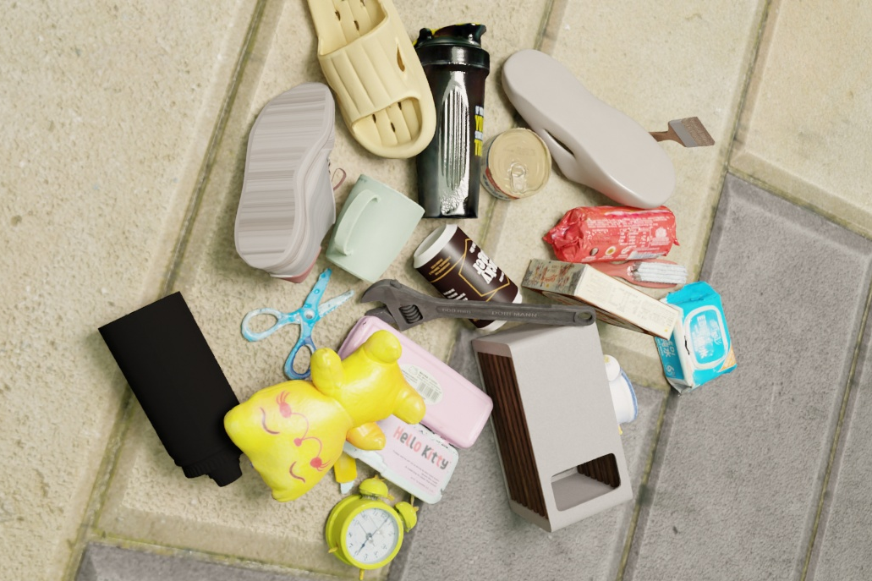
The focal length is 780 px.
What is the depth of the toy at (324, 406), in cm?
81.7
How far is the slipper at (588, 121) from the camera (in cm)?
99.6
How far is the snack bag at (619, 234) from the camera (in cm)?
100.7
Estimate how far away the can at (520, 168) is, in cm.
96.9
